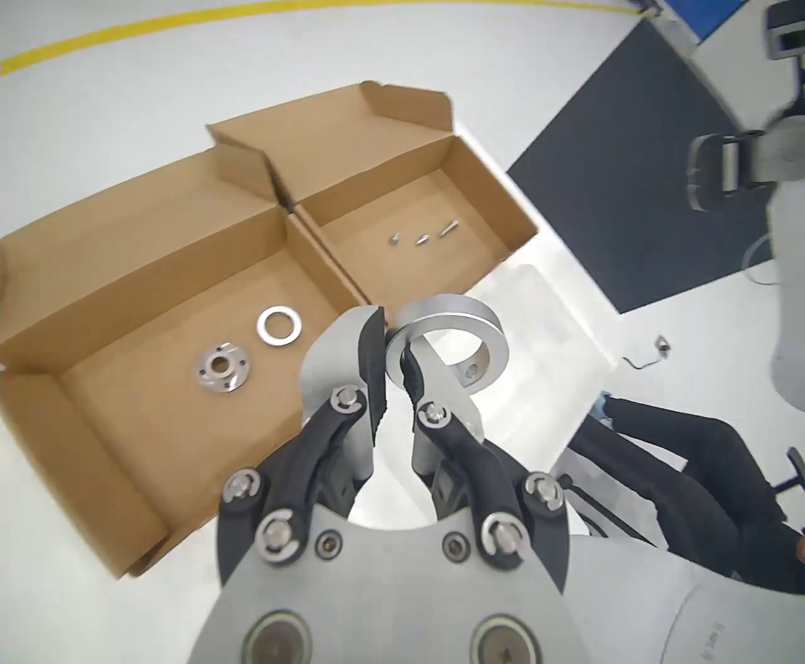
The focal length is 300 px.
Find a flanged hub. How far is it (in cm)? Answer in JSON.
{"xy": [221, 372], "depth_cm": 33.5}
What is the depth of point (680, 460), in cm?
142.4
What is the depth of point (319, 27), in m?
1.577
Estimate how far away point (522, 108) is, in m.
2.055
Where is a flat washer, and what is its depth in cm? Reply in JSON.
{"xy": [280, 325], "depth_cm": 37.5}
